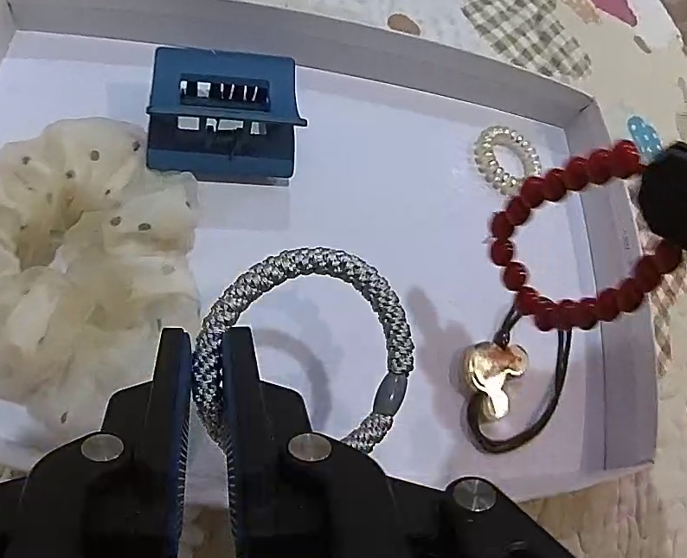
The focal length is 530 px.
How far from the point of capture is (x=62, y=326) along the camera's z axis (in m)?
0.160

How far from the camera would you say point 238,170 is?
22.0 centimetres

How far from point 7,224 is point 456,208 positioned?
201mm

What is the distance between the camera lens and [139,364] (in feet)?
0.542

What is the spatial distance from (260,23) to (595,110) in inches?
7.95

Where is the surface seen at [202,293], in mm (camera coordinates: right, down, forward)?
(-56, 6, 205)

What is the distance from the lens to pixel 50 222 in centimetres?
16.8

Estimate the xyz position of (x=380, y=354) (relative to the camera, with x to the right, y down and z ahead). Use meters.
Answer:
(0.016, 0.031, 0.222)

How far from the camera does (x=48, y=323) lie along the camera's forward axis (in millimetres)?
158

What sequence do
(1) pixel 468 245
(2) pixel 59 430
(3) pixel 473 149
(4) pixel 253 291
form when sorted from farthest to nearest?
(3) pixel 473 149
(1) pixel 468 245
(2) pixel 59 430
(4) pixel 253 291

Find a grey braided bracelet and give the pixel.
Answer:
(348, 269)

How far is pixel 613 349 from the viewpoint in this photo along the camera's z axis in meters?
0.257

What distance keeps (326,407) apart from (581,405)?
137mm

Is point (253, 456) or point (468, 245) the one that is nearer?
point (253, 456)

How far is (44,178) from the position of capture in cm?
17.0

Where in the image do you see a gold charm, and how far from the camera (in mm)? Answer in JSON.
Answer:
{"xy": [499, 375], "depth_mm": 230}

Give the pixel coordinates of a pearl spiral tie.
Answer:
(508, 152)

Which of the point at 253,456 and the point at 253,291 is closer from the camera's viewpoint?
the point at 253,456

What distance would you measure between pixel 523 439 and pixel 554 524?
0.051m

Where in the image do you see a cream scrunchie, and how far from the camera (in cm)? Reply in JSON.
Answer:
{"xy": [62, 267], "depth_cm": 16.6}

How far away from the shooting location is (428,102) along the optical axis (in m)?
0.279

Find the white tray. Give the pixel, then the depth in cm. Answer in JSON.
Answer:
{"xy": [258, 16], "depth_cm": 23.3}
